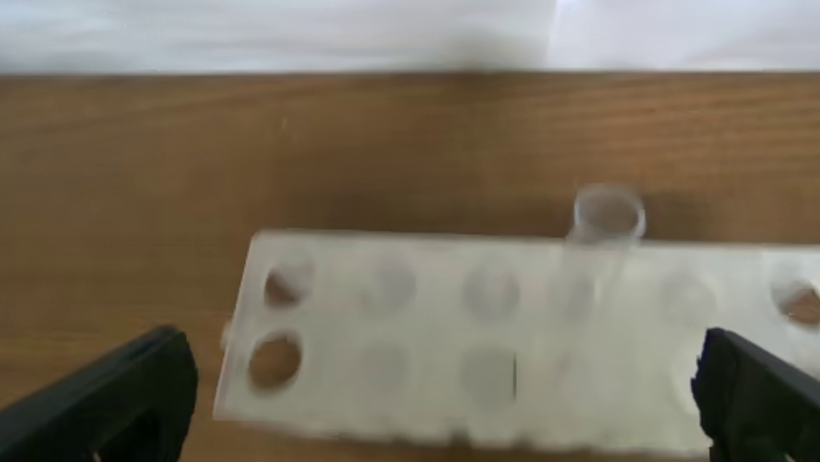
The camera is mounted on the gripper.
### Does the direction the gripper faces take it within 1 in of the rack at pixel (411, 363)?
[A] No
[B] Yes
A

